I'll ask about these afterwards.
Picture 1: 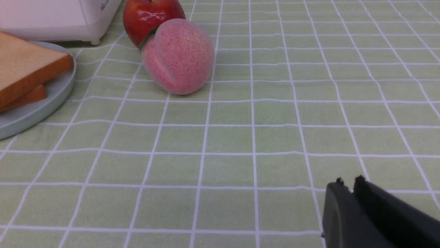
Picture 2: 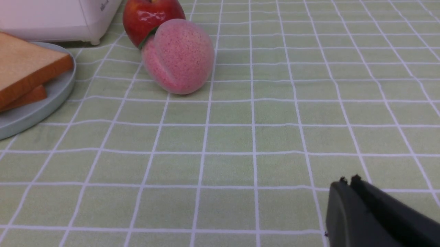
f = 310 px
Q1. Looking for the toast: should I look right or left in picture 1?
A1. Left

